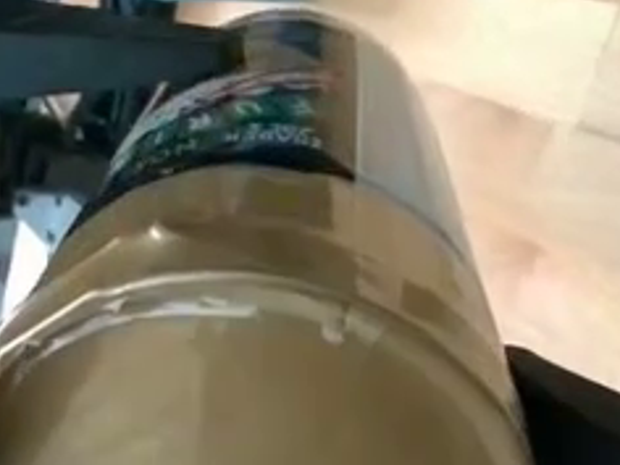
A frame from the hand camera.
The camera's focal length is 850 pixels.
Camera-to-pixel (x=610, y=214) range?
13.1 in

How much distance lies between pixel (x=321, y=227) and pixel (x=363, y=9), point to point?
14.3 in

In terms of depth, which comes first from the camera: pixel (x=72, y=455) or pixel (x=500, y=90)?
pixel (x=72, y=455)

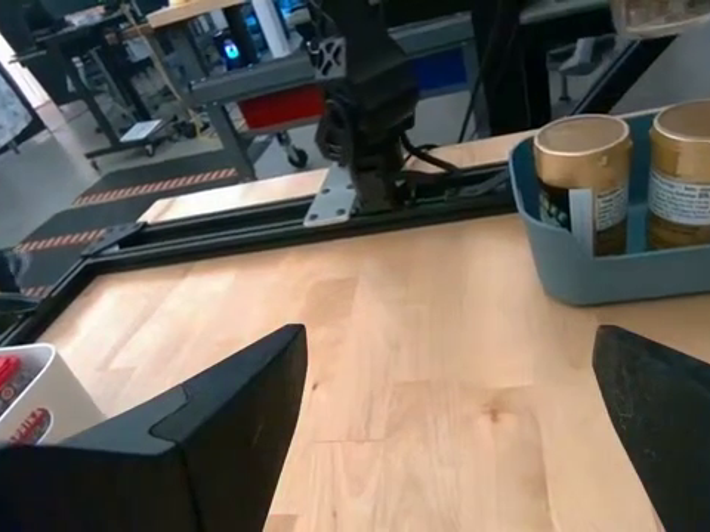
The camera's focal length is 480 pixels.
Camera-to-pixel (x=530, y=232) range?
12.4 in

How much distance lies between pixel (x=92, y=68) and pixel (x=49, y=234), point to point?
63.5 in

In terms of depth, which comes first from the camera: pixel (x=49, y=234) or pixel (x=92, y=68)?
pixel (x=49, y=234)

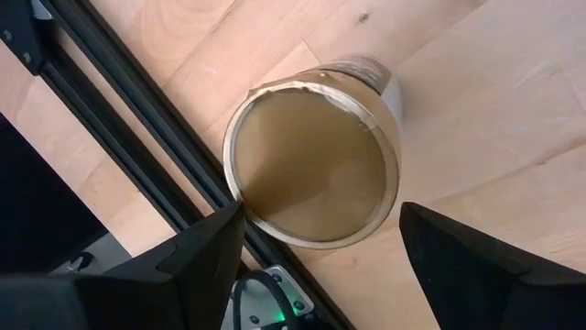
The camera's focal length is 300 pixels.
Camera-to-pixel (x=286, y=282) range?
9.6 in

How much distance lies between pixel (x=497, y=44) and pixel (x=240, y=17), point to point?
6.0 in

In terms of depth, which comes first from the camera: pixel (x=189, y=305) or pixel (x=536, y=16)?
pixel (x=189, y=305)

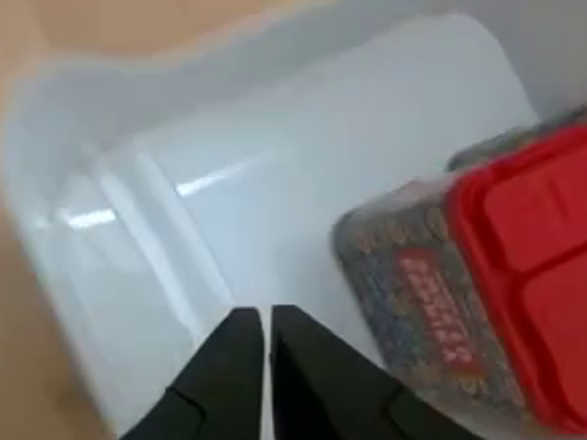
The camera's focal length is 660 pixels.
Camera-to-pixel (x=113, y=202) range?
8.4 in

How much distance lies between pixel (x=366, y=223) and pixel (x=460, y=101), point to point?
2.8 in

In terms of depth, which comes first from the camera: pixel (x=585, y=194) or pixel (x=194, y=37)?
pixel (x=585, y=194)

